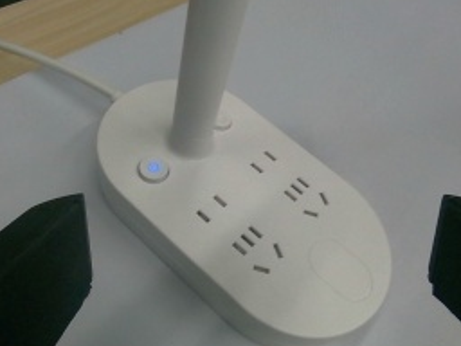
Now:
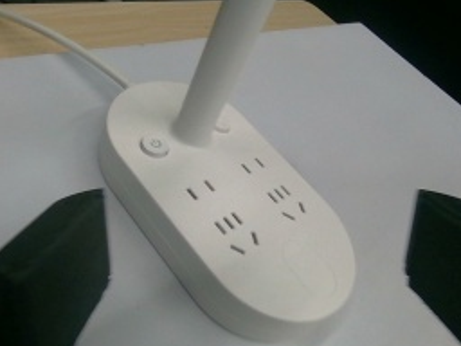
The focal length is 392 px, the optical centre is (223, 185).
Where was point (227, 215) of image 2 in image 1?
[245, 231]
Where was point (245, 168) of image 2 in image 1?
[256, 167]
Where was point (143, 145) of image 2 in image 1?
[140, 172]
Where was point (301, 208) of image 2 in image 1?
[323, 199]
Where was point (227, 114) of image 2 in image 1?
[226, 106]
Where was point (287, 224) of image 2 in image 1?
[310, 223]
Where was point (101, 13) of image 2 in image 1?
[70, 0]
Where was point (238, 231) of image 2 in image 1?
[259, 247]
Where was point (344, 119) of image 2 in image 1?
[359, 61]
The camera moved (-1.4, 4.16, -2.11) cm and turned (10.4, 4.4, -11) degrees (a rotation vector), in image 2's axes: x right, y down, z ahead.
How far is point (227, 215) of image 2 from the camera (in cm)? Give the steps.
In image 1: (245, 231)
Lens distortion: small
Without the rotation = (245, 231) rotated by (-10.4, -4.4, 11) degrees = (199, 306)
Disparity in y = 306 - 215 = 91 px
Pixels from centre = 306 - 185 = 121 px
Depth = (focal length · move down - pixels from centre · move ahead) / disparity = (392 · 4.16 - 121 · (-2.11)) / 91 = (1630.72 - (-255.31)) / 91 = 1886.03 / 91 = 20.7 cm
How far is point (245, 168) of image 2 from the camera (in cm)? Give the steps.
In image 1: (256, 167)
Lens distortion: small
Without the rotation = (256, 167) rotated by (-10.4, -4.4, 11) degrees = (222, 242)
Disparity in y = 242 - 168 = 74 px
Pixels from centre = 242 - 185 = 57 px
Depth = (focal length · move down - pixels from centre · move ahead) / disparity = (392 · 4.16 - 57 · (-2.11)) / 74 = (1630.72 - (-120.27)) / 74 = 1750.99 / 74 = 23.7 cm
